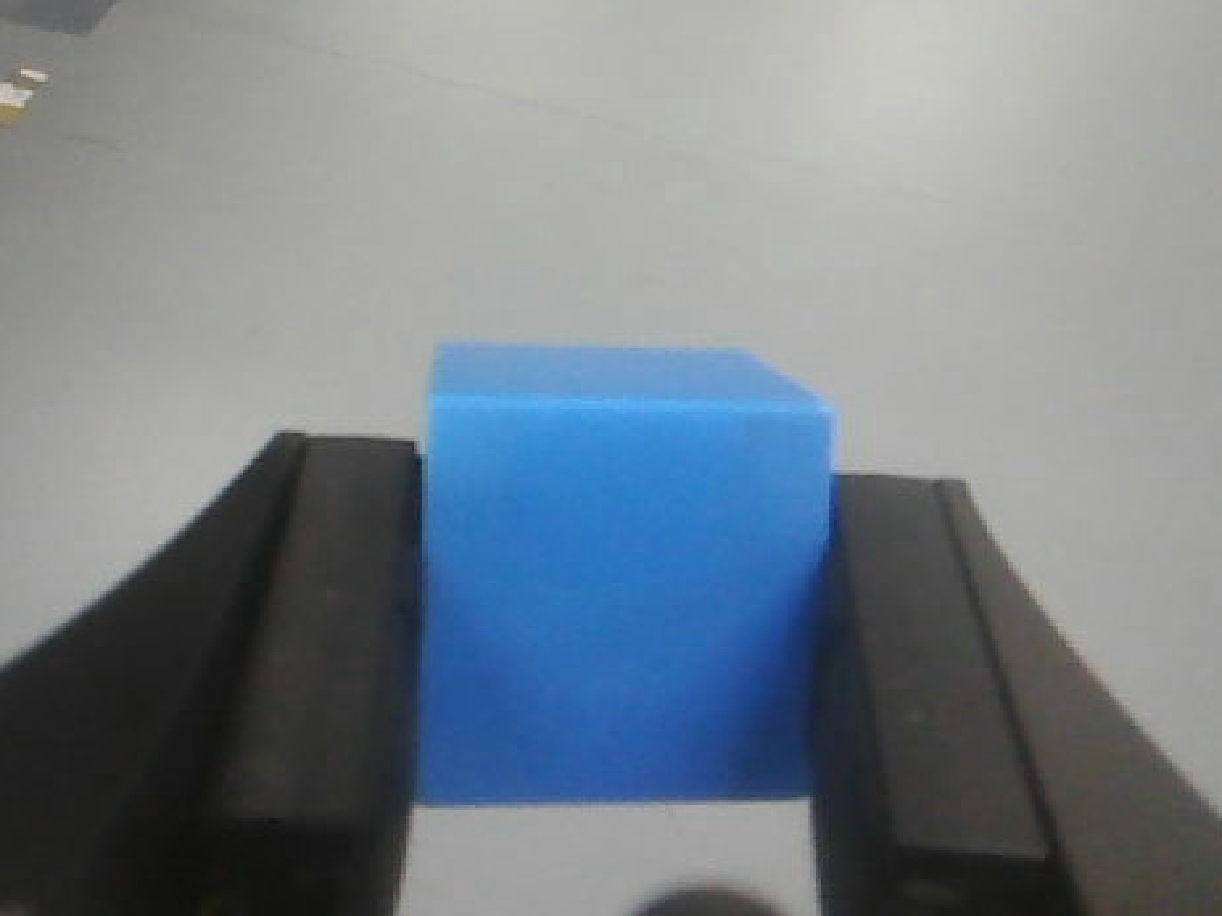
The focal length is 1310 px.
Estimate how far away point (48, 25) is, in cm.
163.6
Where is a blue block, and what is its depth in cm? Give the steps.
Pixel: (626, 500)
Endpoints: (621, 799), (631, 348)
Span in the image = sqrt((631 - 621)^2 + (799 - 348)^2) = 451 px
Real span: about 4.0 cm
Distance = focal length * real span / span in the image = 1310 * 4.0 / 451 = 11.6 cm
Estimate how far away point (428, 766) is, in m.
0.113
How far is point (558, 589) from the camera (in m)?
0.108
